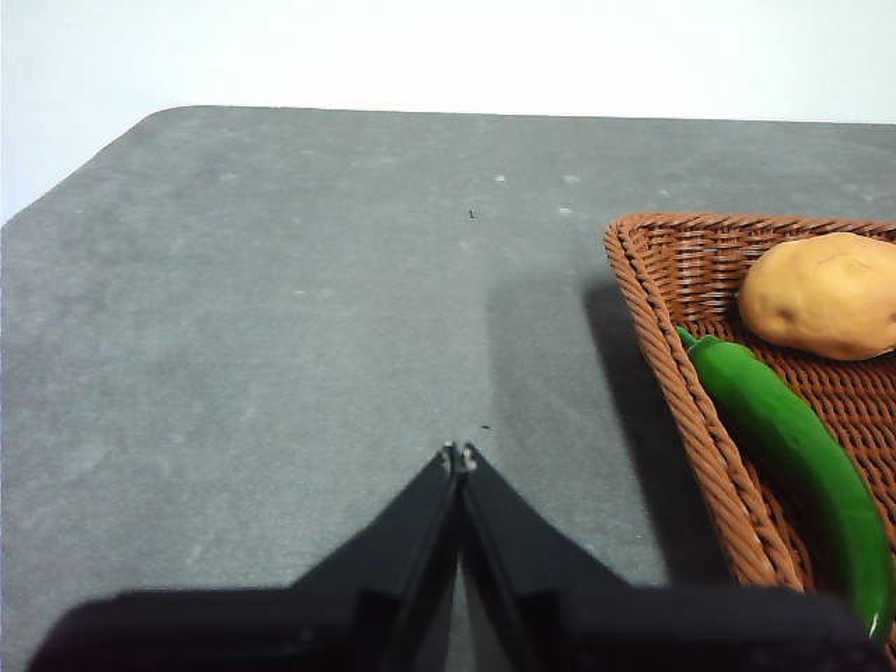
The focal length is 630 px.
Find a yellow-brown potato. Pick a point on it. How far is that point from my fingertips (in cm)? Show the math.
Where the fingertips would meet: pixel (458, 465), depth ≈ 13.3 cm
Yellow-brown potato: pixel (823, 294), depth ≈ 30.5 cm
Ahead = object depth - fingertip depth = 30.5 - 13.3 = 17.2 cm
Right of the fingertips ≈ 17.5 cm
Down from the fingertips ≈ -4.7 cm
Total distance = sqrt(ahead^2 + right^2 + down^2) = sqrt(17.2^2 + 17.5^2 + (-4.7)^2) = 25.0 cm
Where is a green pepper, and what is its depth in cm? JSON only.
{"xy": [797, 448], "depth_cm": 24.6}
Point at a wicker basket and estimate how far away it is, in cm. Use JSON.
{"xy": [672, 352], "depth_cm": 25.8}
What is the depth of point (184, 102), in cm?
69.9
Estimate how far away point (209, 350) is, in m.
0.345
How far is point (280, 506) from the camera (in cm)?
26.2
